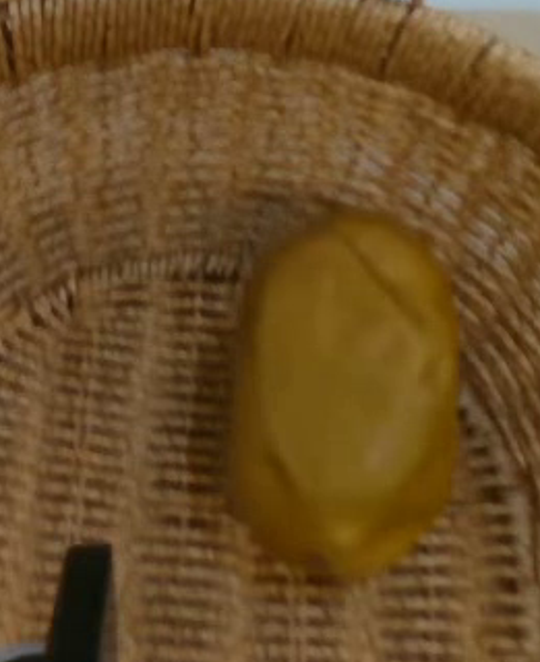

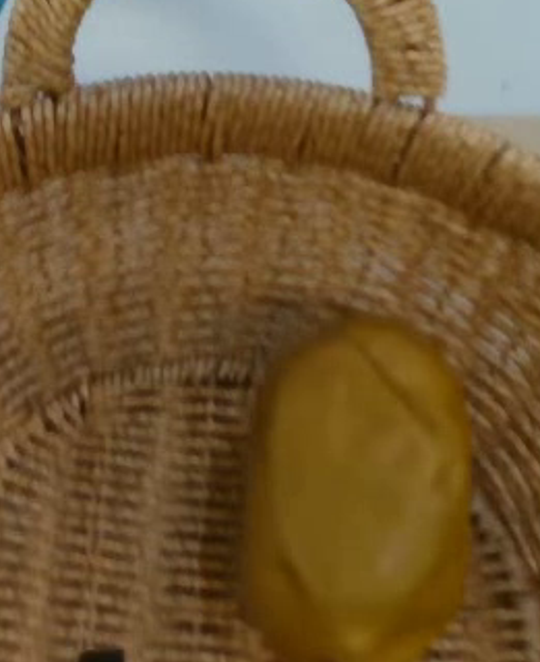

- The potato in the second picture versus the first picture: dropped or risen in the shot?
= dropped
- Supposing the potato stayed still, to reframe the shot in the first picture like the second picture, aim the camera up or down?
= up
